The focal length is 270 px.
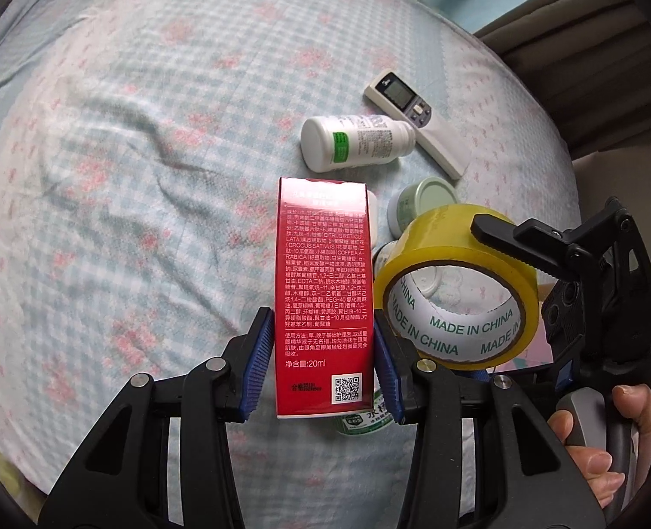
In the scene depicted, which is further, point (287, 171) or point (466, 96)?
point (466, 96)

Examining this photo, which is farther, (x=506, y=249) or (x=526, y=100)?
(x=526, y=100)

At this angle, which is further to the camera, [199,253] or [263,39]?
[263,39]

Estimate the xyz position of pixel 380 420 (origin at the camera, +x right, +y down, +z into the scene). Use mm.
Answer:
(41, 115, 168)

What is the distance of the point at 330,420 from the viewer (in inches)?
8.59

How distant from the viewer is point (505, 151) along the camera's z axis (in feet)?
1.118

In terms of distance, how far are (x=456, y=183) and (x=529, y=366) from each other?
0.262 m

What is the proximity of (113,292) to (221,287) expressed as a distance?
0.095 meters

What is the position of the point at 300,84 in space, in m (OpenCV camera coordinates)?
(-0.026, -0.185, 0.226)

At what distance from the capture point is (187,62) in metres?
0.184

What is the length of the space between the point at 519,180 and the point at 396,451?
0.448 metres

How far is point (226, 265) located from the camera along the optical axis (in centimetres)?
19.9

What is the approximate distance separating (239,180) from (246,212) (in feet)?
0.092

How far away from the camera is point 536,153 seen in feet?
1.288

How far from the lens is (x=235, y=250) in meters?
0.201

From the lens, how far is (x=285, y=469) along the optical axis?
0.641ft

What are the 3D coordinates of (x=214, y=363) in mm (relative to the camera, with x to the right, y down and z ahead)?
(-36, 33, 77)

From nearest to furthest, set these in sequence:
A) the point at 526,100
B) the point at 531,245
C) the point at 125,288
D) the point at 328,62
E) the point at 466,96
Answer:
the point at 531,245
the point at 125,288
the point at 328,62
the point at 466,96
the point at 526,100

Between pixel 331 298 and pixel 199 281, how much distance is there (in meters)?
0.129

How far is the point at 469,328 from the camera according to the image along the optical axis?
159 millimetres

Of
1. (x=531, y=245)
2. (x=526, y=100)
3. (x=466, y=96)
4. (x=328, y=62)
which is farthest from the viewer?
(x=526, y=100)

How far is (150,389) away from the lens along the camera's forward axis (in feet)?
0.203

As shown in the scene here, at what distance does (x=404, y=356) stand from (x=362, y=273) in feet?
0.138
